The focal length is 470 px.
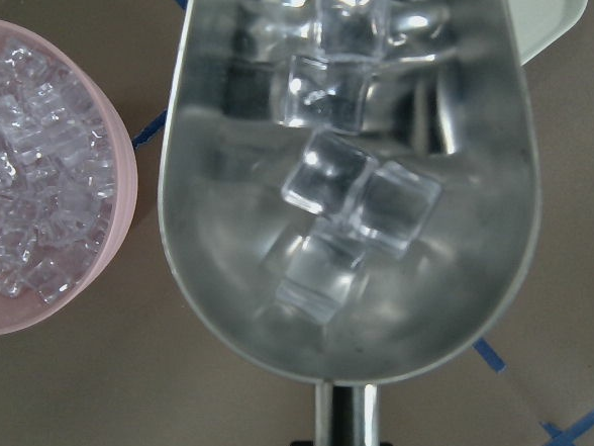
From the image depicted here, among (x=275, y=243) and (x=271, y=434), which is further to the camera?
(x=271, y=434)

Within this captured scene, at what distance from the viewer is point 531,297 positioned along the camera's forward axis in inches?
13.95

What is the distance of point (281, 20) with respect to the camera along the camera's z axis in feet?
0.520

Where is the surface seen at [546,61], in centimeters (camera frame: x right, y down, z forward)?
(18.4, -11.9, 34.1)

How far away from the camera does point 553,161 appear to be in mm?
345

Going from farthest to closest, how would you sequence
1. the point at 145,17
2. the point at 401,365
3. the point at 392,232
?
1. the point at 145,17
2. the point at 392,232
3. the point at 401,365

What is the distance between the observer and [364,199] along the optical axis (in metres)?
0.143

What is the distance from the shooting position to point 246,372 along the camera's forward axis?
383 mm

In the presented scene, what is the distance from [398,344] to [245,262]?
51 millimetres

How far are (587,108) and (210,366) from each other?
352 millimetres

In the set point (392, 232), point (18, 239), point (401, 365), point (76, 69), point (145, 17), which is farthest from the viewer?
point (145, 17)

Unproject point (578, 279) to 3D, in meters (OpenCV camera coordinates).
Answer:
(0.212, 0.043, 0.350)

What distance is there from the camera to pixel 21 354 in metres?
0.402

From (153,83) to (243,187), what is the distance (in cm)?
26.2

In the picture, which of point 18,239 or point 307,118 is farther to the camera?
point 18,239

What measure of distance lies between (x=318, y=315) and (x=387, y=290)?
0.070 feet

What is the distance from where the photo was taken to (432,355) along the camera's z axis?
122 millimetres

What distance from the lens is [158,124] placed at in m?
0.377

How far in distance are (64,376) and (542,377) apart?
389 millimetres

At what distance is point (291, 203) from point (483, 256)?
2.38 inches

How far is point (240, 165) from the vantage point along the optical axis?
15.5cm

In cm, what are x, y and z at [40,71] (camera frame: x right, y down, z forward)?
(-16.6, -9.8, 30.2)

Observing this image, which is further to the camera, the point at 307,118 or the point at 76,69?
the point at 76,69
